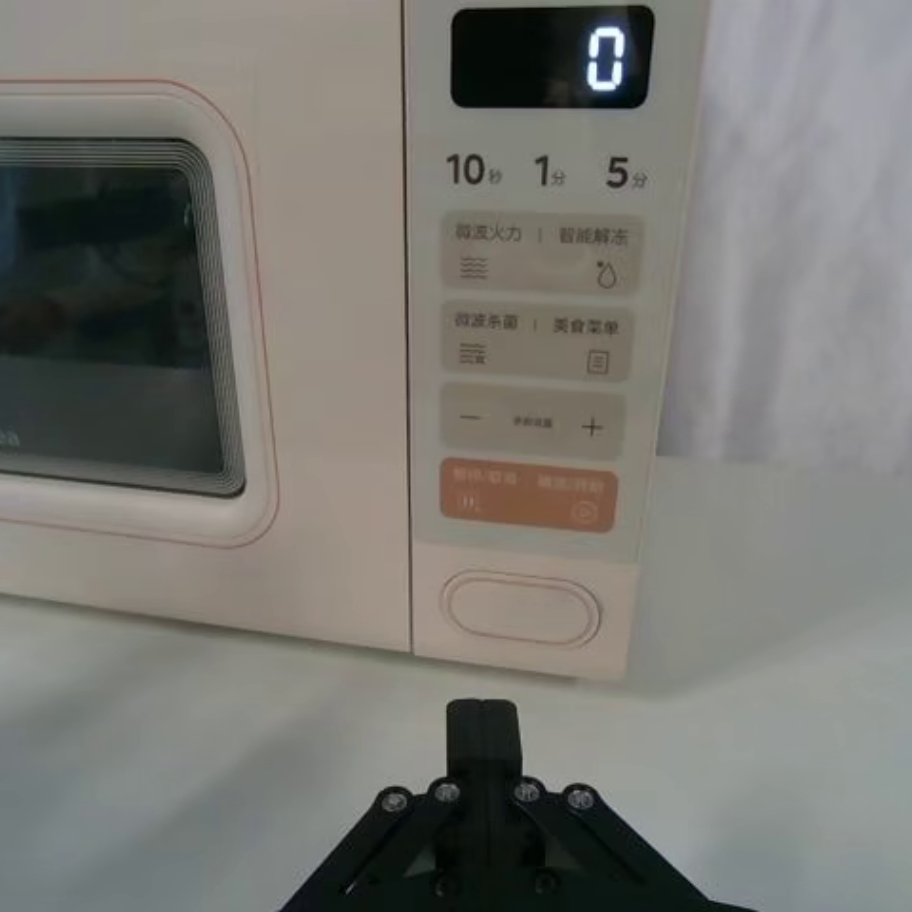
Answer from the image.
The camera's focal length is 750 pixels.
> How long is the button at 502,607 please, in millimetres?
56
